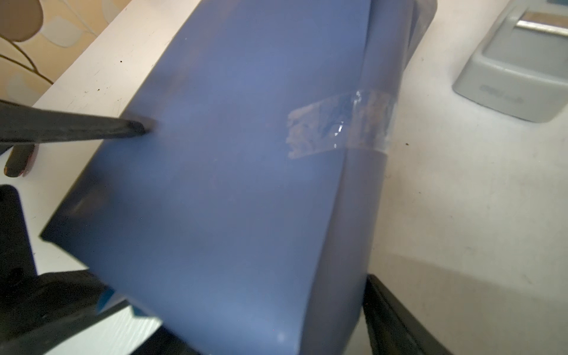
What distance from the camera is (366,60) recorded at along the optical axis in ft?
0.252

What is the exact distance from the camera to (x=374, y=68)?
0.246 ft

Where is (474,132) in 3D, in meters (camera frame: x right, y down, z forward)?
(0.116, -0.024, 0.124)

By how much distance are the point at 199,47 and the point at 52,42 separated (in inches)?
24.21

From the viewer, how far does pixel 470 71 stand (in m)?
0.120

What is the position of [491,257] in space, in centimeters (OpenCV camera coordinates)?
(10.1, 3.9, 9.9)

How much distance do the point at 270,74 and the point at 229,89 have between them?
2.2 centimetres

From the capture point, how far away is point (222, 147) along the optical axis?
0.269ft

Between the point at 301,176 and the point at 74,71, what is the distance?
647mm

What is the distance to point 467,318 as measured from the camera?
94 mm

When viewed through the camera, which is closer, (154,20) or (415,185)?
(415,185)

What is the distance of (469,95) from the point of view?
0.423ft

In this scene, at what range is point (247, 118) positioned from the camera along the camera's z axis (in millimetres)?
85

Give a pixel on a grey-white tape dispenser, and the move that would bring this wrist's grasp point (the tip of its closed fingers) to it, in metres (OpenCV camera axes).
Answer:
(516,70), offset (0.120, -0.102, 0.010)

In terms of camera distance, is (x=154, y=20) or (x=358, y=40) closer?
(x=358, y=40)

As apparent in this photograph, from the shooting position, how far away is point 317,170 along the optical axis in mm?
65

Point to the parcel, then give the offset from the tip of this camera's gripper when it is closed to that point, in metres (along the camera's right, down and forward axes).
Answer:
(230, 200), offset (-0.021, -0.042, -0.026)

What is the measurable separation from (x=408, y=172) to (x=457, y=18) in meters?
0.139

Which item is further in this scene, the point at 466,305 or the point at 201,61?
the point at 201,61
